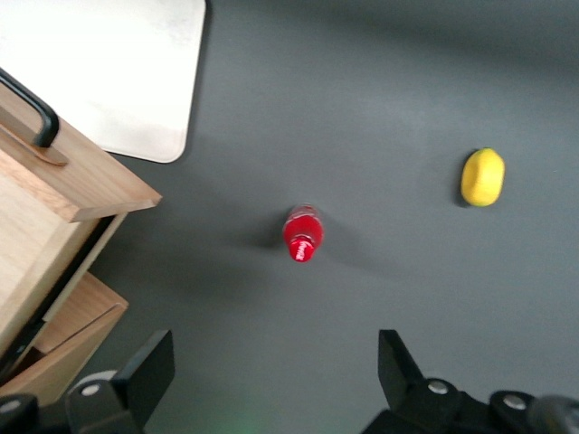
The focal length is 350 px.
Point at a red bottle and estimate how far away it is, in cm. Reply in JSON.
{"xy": [302, 228], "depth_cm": 42.1}
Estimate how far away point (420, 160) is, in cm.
54.1
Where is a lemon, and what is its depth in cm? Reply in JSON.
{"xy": [483, 172], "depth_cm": 49.1}
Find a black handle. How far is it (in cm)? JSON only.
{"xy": [51, 124], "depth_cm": 29.2}
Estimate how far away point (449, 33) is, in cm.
50.7
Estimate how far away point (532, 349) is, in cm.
58.5
